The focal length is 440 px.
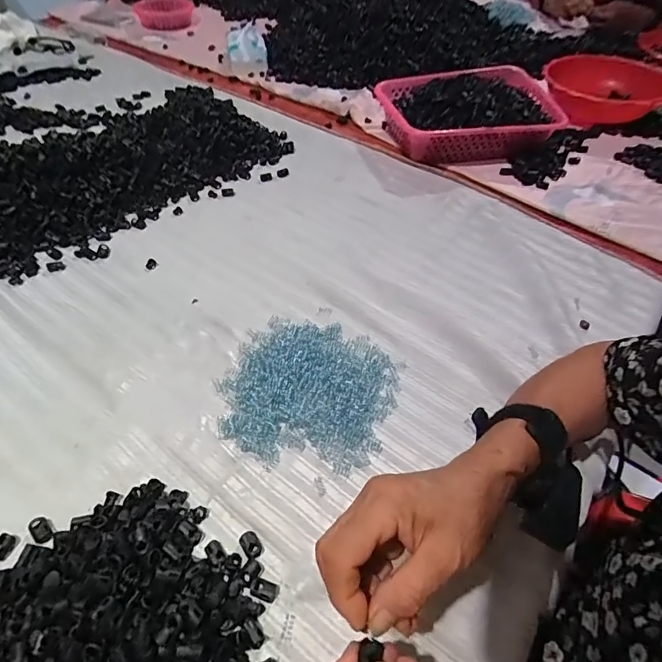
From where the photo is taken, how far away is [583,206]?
742 millimetres

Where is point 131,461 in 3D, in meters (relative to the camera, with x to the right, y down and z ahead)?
(-0.188, 0.123, 0.416)

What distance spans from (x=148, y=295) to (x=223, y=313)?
0.351 feet

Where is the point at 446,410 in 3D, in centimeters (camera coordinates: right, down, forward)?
(12.2, 8.4, 46.5)

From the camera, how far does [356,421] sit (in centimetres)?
44.3

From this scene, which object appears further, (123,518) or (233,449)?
(233,449)

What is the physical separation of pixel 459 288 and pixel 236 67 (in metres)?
0.812

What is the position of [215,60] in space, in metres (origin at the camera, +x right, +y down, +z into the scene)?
(-0.285, -0.667, 1.084)

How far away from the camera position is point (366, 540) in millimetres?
238

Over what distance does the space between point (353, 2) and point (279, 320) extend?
95.2 centimetres

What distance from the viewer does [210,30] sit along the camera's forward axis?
1.204 meters

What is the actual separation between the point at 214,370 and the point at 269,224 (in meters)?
0.281

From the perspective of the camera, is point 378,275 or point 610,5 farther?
point 610,5

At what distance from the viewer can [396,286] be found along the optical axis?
1.886 ft

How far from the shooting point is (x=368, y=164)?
797 millimetres

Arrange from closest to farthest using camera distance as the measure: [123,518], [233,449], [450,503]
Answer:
[450,503] → [123,518] → [233,449]

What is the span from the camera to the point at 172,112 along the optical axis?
806 millimetres

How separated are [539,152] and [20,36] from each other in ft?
4.124

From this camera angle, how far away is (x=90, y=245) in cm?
61.1

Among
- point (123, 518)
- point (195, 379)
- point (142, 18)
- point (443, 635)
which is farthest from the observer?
point (142, 18)

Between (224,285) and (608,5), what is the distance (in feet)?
5.566

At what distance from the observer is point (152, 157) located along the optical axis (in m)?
0.694

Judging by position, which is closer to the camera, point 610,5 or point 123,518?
point 123,518
